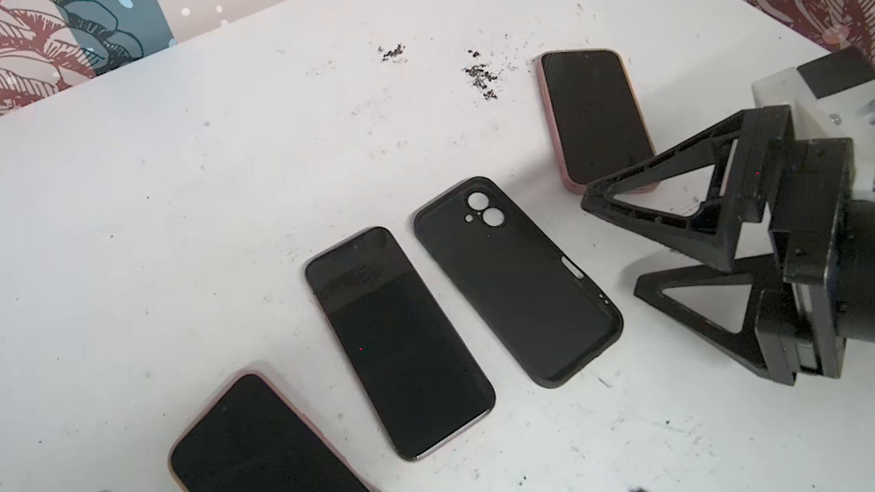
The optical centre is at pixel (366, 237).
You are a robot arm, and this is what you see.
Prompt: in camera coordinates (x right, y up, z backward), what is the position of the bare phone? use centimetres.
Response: (2.3, -7.0, -33.2)

